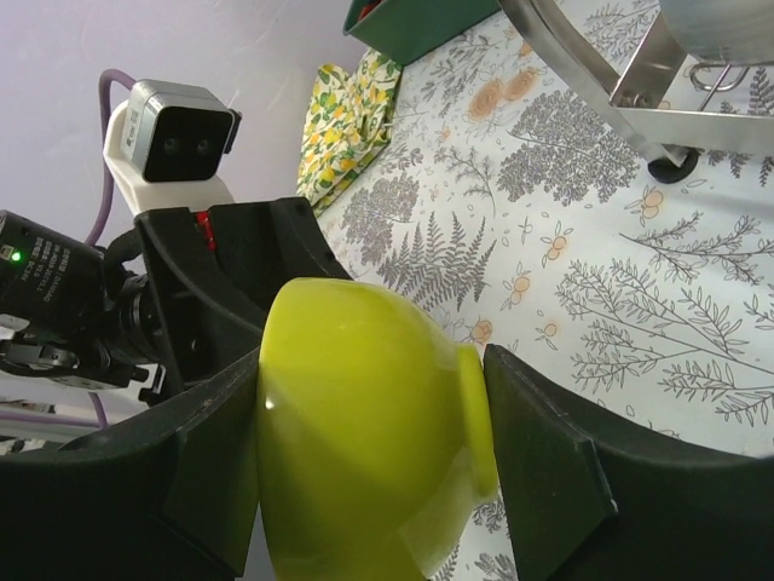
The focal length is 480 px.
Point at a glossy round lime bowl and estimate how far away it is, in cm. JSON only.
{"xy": [377, 469], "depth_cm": 11.9}
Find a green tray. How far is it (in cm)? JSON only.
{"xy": [404, 29], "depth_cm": 51.3}
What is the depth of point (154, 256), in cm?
20.0
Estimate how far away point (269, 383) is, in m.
0.122
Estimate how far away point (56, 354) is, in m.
0.278
